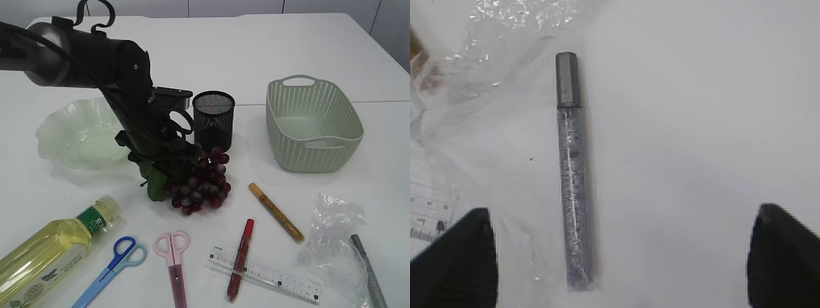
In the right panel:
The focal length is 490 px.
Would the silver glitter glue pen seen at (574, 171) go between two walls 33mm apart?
yes
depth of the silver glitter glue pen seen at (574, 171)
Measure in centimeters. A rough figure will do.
roughly 27cm
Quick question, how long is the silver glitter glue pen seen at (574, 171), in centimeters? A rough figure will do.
roughly 13cm
